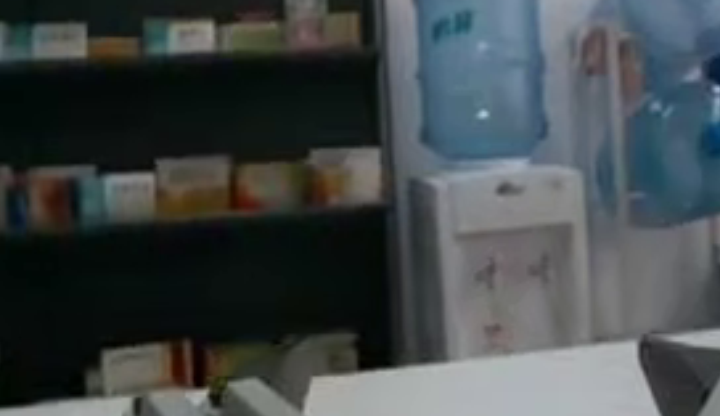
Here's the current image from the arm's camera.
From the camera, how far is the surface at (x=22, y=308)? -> Maybe 191.5 centimetres.
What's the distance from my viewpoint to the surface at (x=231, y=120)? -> It's about 192.9 centimetres away.
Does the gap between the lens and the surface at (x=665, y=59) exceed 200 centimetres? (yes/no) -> No
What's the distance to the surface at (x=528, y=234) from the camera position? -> Roughly 166.5 centimetres from the viewpoint.
